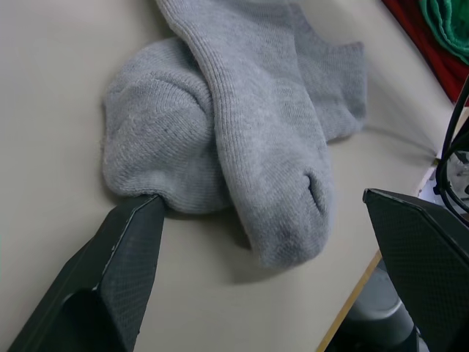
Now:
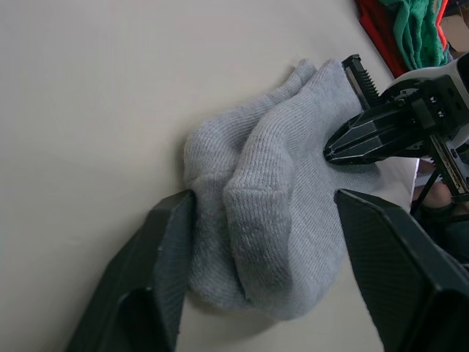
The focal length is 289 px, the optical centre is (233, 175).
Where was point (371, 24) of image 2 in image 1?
out of view
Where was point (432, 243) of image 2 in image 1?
on the gripper
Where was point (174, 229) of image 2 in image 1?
on the gripper
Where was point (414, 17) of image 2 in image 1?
out of view
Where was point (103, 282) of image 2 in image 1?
on the gripper
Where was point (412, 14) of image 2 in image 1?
out of view
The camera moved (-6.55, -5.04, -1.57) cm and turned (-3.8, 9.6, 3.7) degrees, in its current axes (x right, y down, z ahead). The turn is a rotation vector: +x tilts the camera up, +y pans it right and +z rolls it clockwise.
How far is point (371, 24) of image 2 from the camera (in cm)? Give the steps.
Same point in image 1: out of view, so can't triangulate
Depth by eye: about 36.7 cm
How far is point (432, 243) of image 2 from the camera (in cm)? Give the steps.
Same point in image 1: it moves with the camera, so can't triangulate
Depth by eye: about 6.4 cm
